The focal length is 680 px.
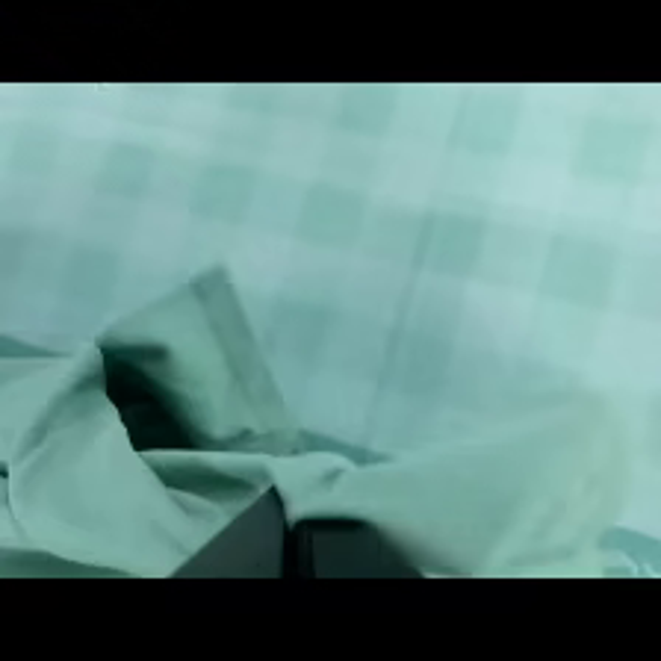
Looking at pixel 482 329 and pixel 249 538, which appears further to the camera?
pixel 482 329

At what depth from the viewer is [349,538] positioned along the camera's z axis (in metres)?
0.150

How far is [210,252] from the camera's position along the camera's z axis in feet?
1.583

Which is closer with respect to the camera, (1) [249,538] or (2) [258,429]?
(1) [249,538]

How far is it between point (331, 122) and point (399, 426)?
8.53 inches

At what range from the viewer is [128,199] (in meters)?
0.501

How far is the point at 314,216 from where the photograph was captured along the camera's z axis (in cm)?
46.8

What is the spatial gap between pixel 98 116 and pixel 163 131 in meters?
0.055

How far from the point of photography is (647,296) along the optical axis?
41.1 centimetres

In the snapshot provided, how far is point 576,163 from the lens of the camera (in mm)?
430

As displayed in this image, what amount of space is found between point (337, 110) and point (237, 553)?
39.9cm

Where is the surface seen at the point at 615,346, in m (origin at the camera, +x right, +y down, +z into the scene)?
(0.199, -0.012, 0.411)

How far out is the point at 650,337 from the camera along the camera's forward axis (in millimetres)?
407

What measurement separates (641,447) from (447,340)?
0.129 m

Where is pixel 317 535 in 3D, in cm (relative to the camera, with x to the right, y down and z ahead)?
(0.7, 3.8, 15.4)

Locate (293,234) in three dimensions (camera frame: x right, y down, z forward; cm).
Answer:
(0.5, -9.2, 47.0)

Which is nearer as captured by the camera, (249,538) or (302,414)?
(249,538)

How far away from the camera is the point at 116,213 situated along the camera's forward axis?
0.501 meters

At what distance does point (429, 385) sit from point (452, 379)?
1.5 cm

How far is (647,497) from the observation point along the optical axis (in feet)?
1.294
